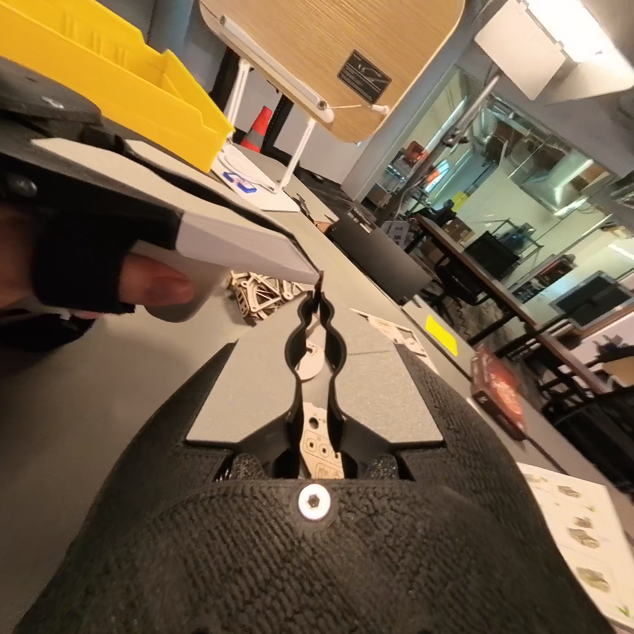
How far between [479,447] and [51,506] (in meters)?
0.157

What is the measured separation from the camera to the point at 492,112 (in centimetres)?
498.1

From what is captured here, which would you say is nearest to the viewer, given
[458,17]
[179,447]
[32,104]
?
[179,447]

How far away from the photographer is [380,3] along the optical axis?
36.0 centimetres

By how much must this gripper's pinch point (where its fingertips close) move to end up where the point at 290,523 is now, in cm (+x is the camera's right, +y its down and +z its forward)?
(-0.4, 5.0, -10.6)

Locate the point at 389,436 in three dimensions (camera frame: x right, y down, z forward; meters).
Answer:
(0.018, 0.029, 0.065)

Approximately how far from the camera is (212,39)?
2.002 m

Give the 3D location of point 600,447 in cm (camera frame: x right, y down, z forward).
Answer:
(166.7, 76.9, 156.3)

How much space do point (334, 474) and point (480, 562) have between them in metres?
0.161

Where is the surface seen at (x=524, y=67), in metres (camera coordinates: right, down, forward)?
(0.417, -0.502, 0.535)

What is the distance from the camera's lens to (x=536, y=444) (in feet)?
1.449

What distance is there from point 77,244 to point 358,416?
0.335 ft

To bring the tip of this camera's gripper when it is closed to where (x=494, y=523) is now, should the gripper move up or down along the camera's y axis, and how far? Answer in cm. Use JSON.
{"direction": "down", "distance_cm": 5.3}

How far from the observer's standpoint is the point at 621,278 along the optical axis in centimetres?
451.3

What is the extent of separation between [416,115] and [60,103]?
5615mm

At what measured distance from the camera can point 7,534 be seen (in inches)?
3.78

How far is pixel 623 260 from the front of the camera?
15.294ft

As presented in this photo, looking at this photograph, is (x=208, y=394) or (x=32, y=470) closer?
(x=208, y=394)

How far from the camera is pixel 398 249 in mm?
607

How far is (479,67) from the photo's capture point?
3847 millimetres

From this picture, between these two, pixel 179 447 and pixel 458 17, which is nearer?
pixel 179 447

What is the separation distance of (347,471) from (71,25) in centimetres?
51.2

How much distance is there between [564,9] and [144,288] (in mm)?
746

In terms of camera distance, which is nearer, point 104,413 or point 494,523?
point 494,523

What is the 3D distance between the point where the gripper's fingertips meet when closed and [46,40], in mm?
231

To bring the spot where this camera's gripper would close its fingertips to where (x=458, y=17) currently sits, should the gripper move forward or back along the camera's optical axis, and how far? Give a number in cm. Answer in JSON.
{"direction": "forward", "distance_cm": 19.4}

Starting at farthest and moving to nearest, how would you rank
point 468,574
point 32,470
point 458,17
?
point 458,17 → point 32,470 → point 468,574
